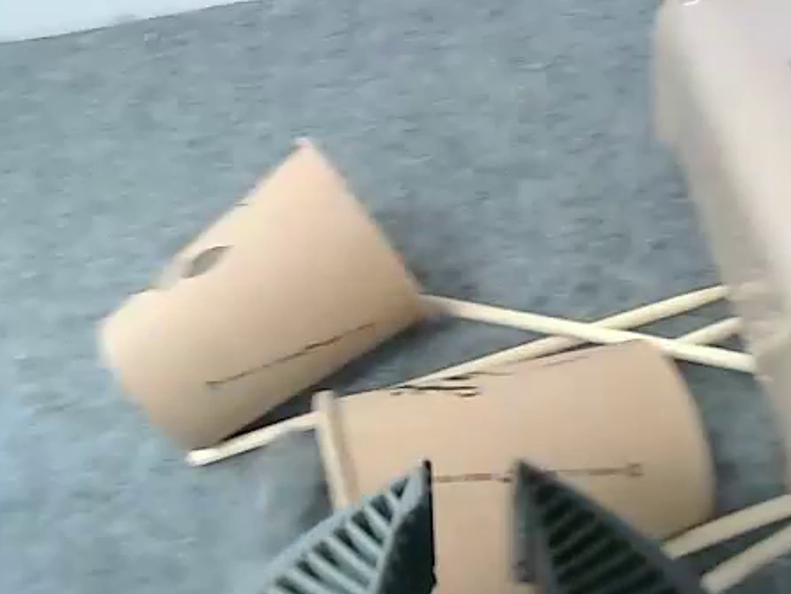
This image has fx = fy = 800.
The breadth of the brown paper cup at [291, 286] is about 0.060 m.
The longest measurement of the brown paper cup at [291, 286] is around 0.089 m.
